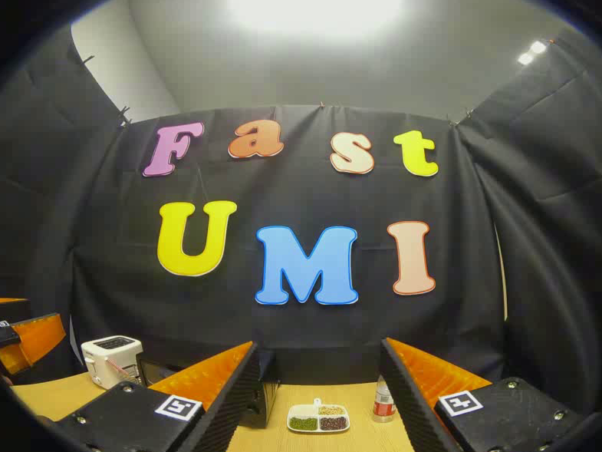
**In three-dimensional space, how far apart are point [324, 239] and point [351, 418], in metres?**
0.625 m

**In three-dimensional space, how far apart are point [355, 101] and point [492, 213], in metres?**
1.942 m

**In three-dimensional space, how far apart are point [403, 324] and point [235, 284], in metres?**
0.572 m

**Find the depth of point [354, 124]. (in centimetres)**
101.0 cm

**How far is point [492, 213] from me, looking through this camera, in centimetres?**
77.0 cm

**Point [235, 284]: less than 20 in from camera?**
No

